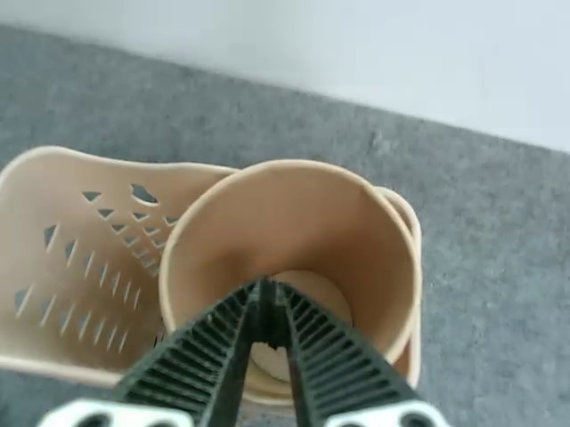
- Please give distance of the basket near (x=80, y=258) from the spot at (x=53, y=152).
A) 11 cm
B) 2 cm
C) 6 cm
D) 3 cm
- C) 6 cm
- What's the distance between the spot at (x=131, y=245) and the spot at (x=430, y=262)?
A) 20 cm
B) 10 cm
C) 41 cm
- A) 20 cm
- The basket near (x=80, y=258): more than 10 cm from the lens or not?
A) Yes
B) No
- A) Yes
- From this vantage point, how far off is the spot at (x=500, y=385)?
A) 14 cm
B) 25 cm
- B) 25 cm
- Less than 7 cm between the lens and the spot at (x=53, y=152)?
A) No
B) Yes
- A) No
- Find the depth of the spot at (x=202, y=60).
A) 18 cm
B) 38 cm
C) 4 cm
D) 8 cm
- B) 38 cm
